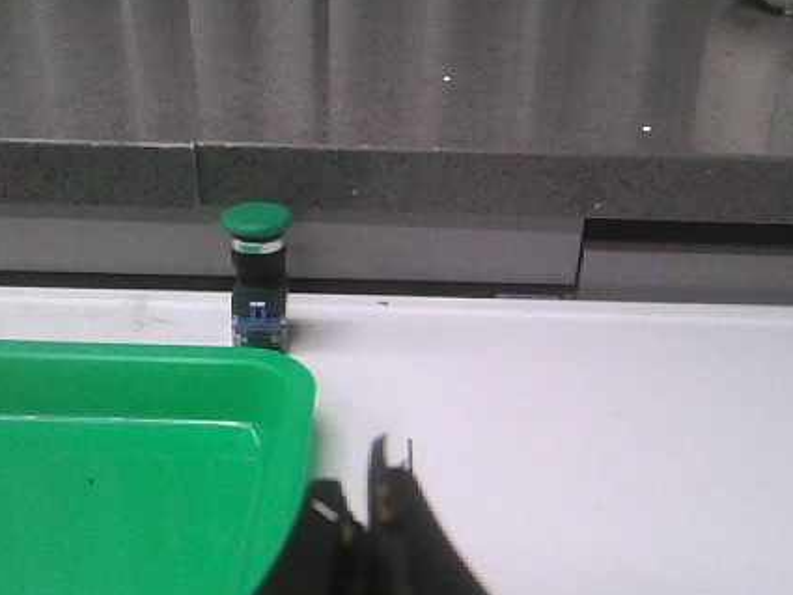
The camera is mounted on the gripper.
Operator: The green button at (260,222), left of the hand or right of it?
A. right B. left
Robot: B
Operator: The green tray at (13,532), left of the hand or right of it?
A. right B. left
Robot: B
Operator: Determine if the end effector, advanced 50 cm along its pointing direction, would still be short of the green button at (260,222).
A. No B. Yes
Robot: A
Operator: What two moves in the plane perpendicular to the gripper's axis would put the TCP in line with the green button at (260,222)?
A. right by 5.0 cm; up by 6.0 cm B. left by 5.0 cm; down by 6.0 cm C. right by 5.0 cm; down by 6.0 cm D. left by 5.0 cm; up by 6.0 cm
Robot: B
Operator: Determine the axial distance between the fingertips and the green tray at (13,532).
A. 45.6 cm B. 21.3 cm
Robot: B
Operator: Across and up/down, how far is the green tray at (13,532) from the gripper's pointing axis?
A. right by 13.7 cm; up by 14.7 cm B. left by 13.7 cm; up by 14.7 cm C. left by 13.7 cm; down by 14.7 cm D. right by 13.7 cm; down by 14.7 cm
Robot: C
